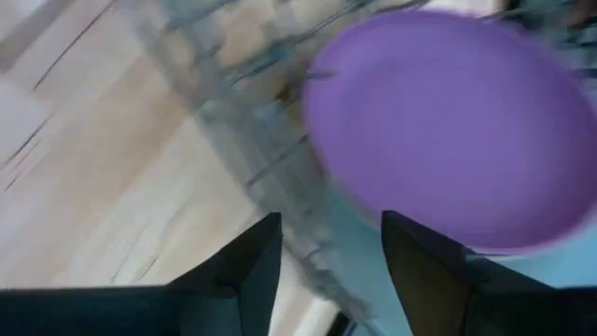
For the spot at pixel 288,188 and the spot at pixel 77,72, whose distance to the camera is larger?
The spot at pixel 288,188
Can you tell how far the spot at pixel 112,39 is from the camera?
17.2cm
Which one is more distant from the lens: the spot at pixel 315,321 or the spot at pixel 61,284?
The spot at pixel 315,321
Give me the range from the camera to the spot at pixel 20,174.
15.7cm
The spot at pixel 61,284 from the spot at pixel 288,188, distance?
17.2cm
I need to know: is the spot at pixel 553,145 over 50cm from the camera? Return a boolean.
False
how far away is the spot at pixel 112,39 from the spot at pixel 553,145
28.0cm
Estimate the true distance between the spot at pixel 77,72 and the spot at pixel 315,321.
31.4cm
